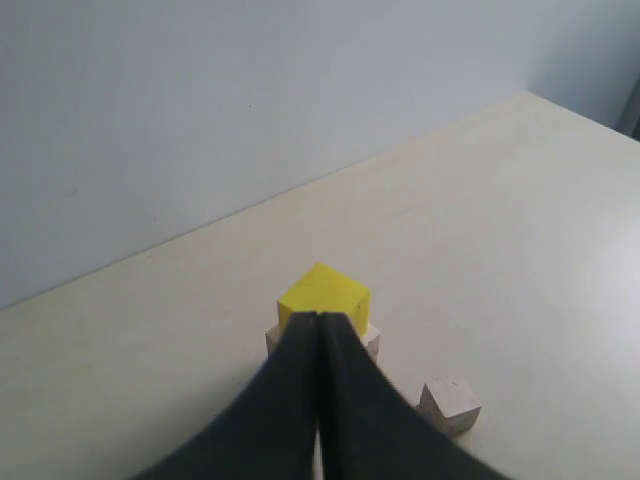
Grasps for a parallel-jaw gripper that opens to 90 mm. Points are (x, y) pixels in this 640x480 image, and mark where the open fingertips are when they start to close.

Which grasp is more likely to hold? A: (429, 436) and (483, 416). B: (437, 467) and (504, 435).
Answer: A

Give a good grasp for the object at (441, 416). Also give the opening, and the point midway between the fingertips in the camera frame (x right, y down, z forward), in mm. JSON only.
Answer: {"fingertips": [[425, 374], [471, 451]], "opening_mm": 84, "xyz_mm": [128, 191, 492]}

